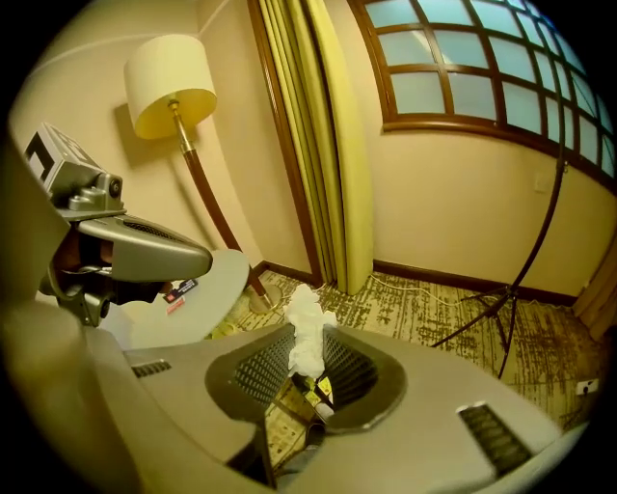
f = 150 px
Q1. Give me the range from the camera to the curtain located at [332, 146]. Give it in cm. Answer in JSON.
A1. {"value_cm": 50.9}

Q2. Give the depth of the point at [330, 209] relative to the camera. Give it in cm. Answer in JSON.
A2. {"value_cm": 68.3}

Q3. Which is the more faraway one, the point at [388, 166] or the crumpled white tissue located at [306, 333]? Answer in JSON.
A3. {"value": "point at [388, 166]"}

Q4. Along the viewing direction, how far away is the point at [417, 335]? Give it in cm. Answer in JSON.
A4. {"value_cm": 60.1}

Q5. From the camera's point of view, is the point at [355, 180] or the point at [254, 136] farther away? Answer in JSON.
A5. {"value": "point at [254, 136]"}

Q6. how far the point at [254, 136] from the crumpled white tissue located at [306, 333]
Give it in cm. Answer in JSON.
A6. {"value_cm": 92.1}

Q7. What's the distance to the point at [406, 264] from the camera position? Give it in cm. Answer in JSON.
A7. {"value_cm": 89.8}

